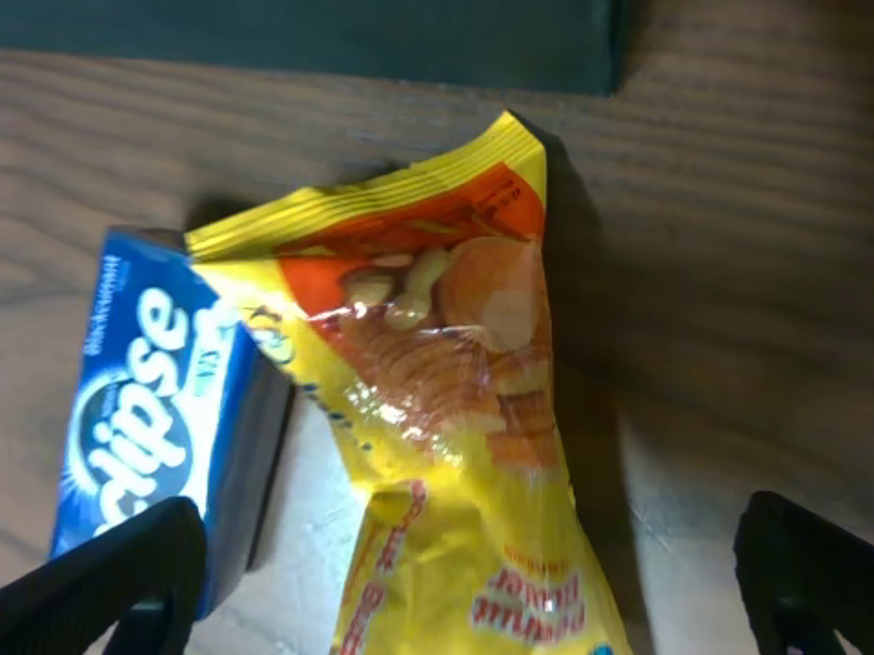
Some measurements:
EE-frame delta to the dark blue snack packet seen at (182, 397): Left: 5 centimeters, up: 1 centimeter, forward: 3 centimeters.
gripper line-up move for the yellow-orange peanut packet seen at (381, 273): Left: 1 centimeter, up: 4 centimeters.
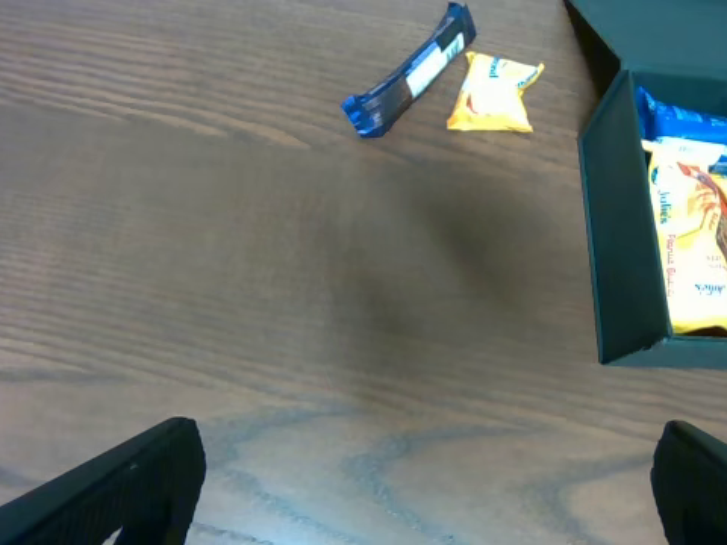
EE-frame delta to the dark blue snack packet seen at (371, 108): Left: 4 centimeters, up: 2 centimeters, forward: 30 centimeters.
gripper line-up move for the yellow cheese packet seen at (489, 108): Right: 5 centimeters, up: 2 centimeters.
